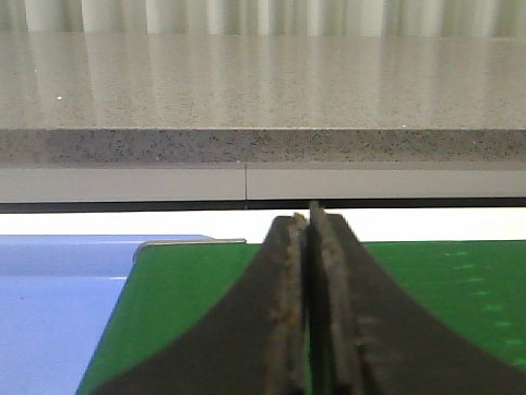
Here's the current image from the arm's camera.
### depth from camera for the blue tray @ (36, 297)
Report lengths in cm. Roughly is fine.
44

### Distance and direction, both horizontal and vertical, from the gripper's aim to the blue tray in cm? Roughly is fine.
left 21, down 21

